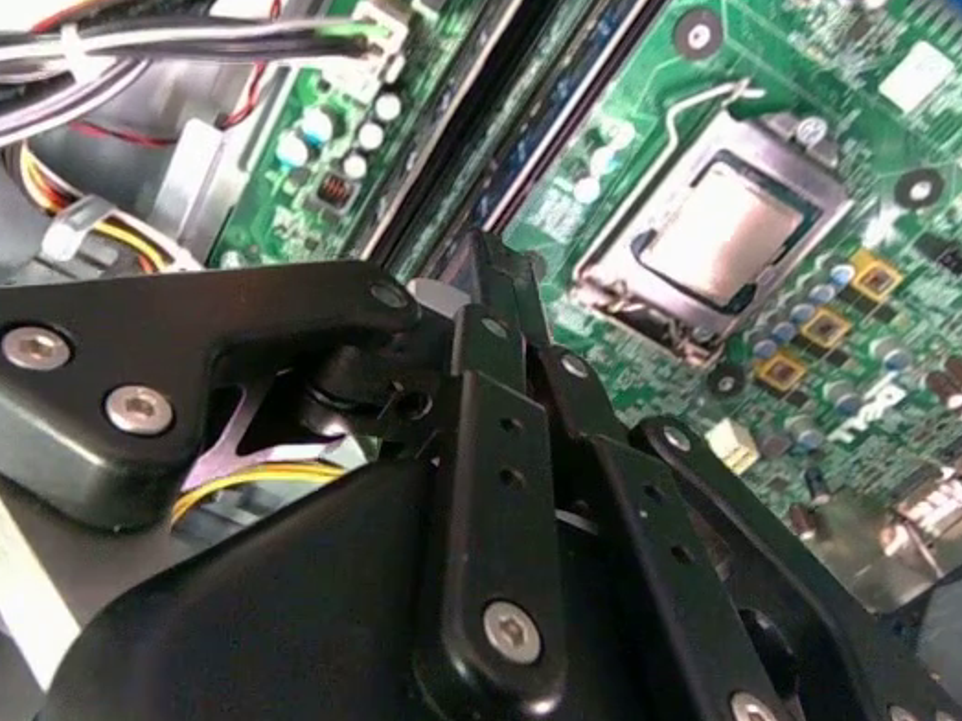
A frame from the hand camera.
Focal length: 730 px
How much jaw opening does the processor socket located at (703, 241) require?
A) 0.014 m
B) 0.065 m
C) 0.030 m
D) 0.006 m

B) 0.065 m

